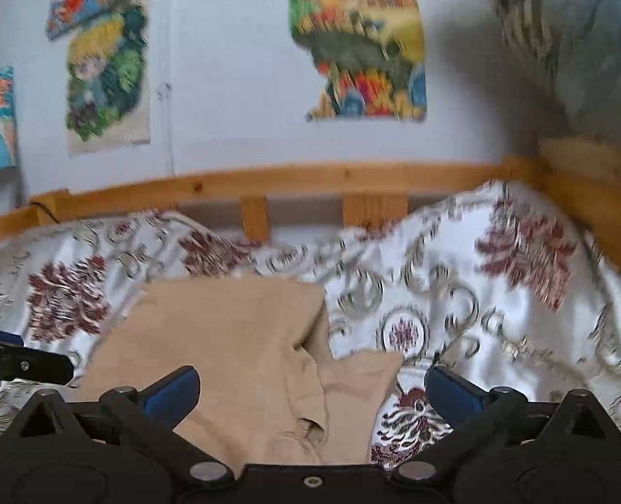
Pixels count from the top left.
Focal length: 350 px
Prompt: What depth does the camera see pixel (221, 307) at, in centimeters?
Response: 35.2

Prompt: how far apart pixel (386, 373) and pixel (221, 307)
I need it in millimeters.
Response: 175

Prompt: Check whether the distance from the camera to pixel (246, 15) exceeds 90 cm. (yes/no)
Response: No

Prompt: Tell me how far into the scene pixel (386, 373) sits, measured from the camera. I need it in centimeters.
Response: 27.7

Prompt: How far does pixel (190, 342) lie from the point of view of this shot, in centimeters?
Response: 31.1

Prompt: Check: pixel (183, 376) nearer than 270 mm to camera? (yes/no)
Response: Yes

